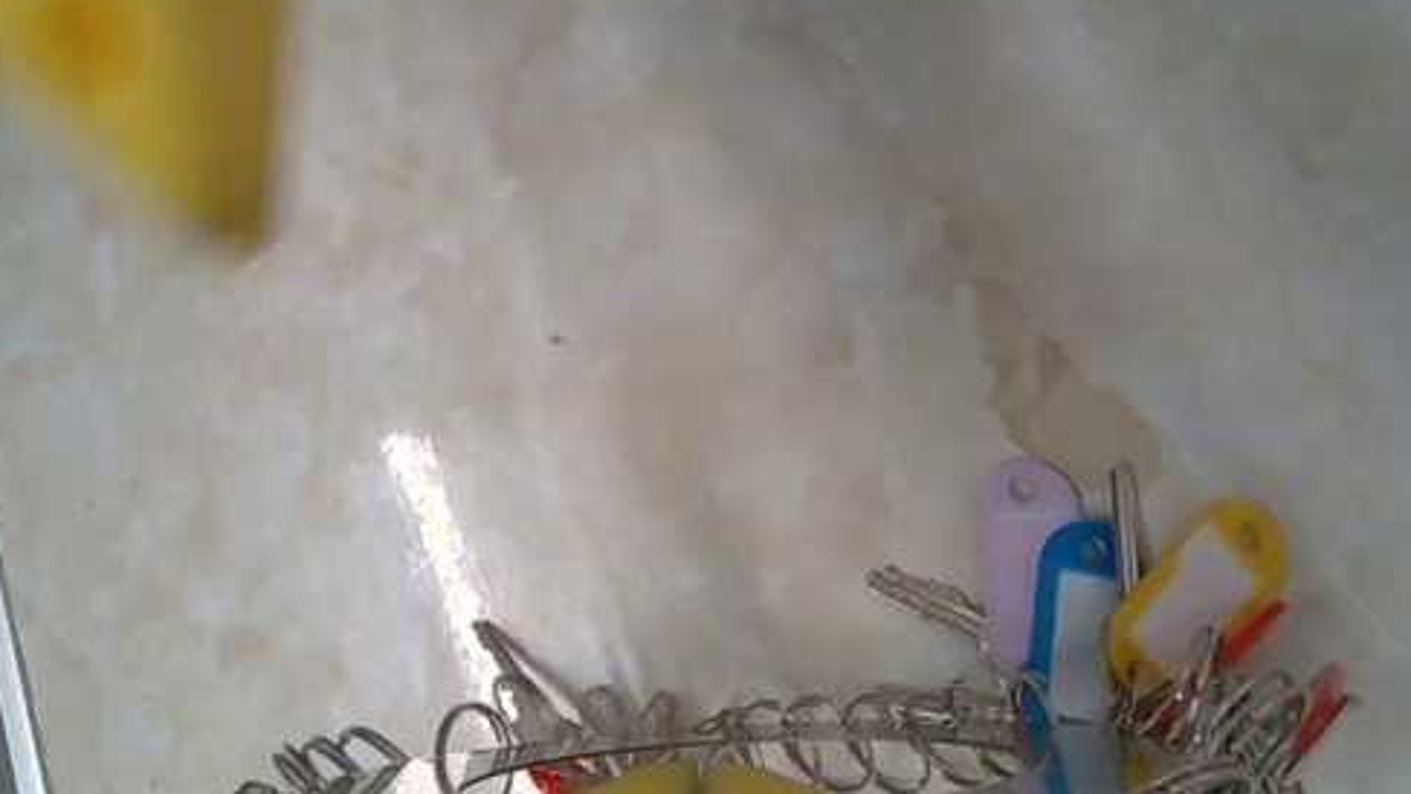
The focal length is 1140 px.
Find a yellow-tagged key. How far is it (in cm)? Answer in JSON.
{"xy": [1229, 563], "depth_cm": 22.8}
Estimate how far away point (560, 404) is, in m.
0.28
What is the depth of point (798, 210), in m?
0.28
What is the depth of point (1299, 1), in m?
0.26
